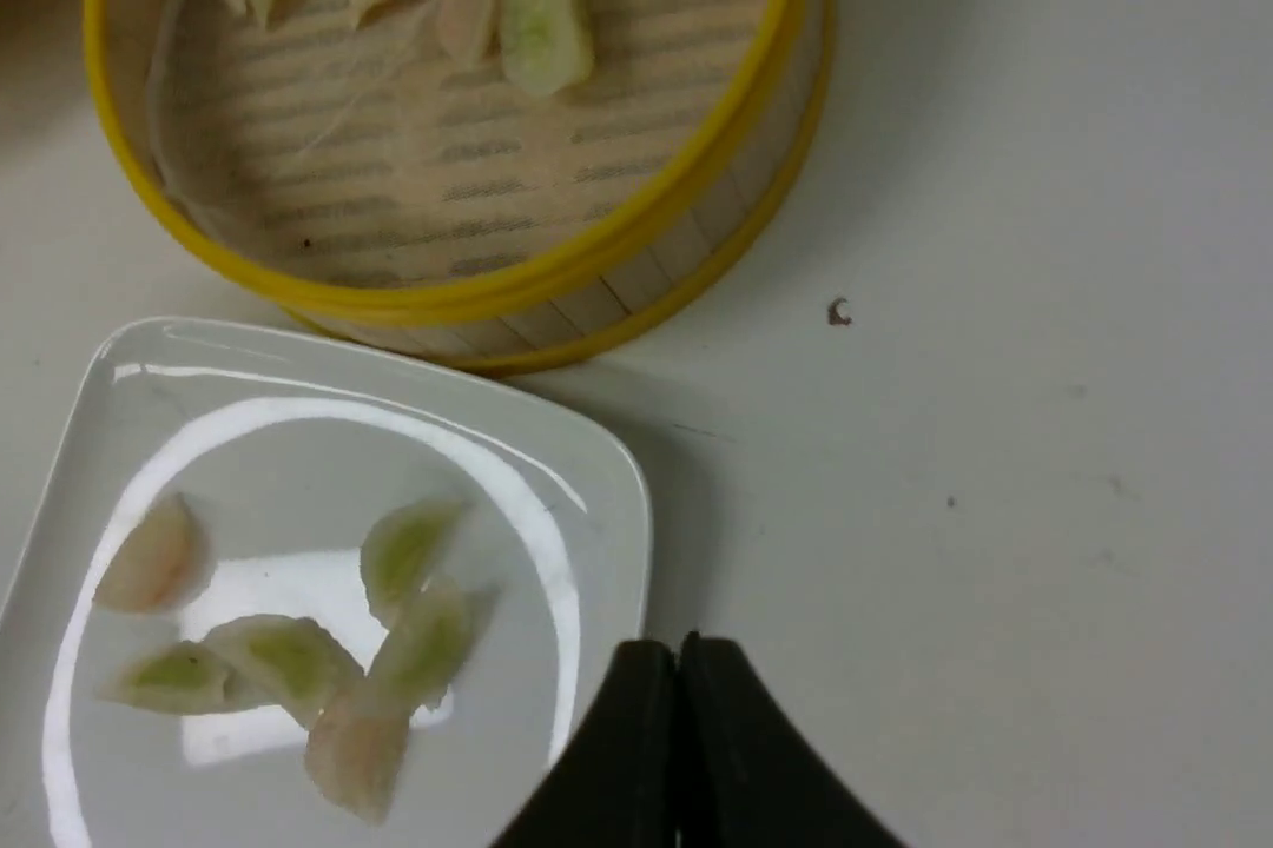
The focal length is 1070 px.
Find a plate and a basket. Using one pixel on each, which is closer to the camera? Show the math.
Plate: pixel (304, 431), depth ~ 40.6 cm
Basket: pixel (493, 227), depth ~ 36.0 cm
Depths: 36.0 < 40.6
Closer to the camera: basket
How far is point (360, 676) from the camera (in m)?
0.383
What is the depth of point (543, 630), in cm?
37.8
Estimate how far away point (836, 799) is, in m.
0.078
